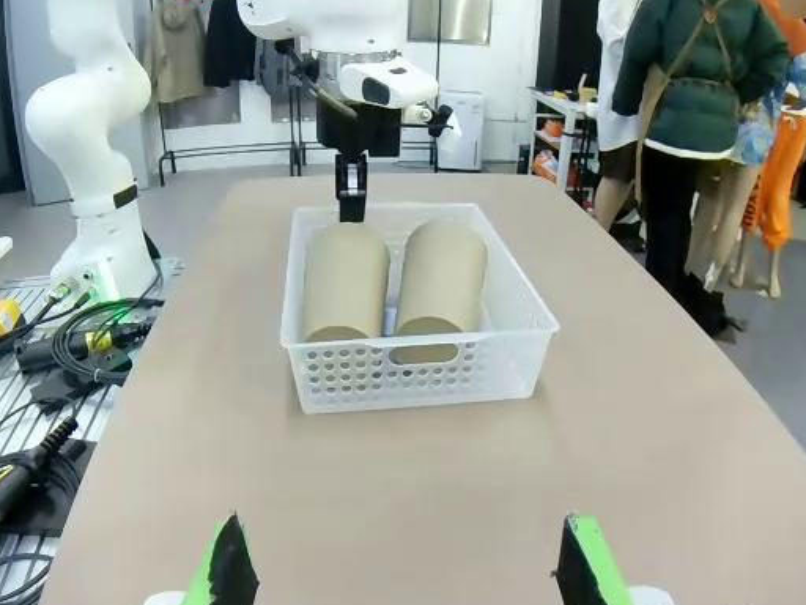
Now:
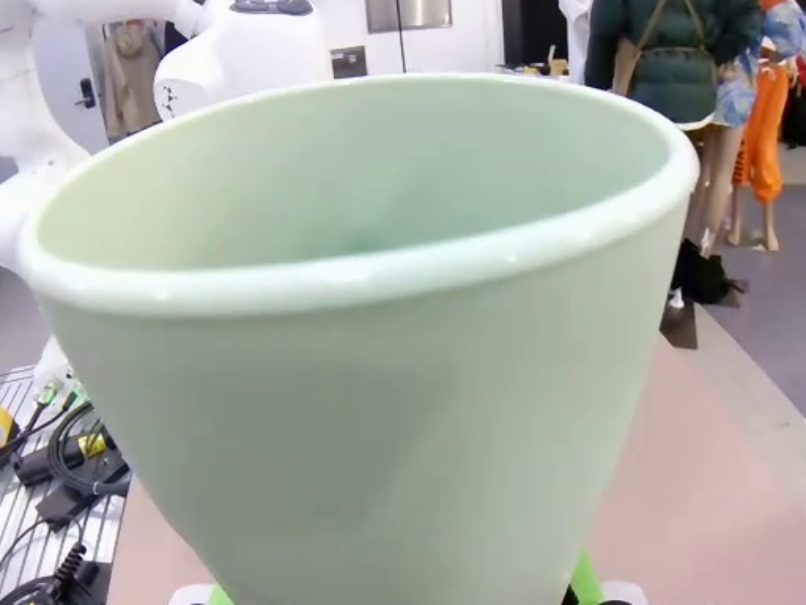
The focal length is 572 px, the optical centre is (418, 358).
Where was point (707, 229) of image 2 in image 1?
[713, 263]
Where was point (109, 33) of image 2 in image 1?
[156, 3]
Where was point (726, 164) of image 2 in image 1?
[738, 202]
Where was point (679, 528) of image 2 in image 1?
[678, 435]
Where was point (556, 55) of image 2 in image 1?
[586, 84]
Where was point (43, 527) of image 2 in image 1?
[35, 408]
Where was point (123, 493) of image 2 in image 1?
[123, 383]
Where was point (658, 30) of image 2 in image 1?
[688, 61]
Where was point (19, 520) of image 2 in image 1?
[12, 401]
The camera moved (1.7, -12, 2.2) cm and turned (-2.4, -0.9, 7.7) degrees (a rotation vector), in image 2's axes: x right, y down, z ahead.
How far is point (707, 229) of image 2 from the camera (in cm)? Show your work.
Match in image 1: (713, 263)
Lens distortion: too large to triangulate
Depth by eye ≈ 202.5 cm
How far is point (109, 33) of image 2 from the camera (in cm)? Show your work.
Match in image 1: (156, 3)
Lens distortion: too large to triangulate
Depth by eye ≈ 285.8 cm
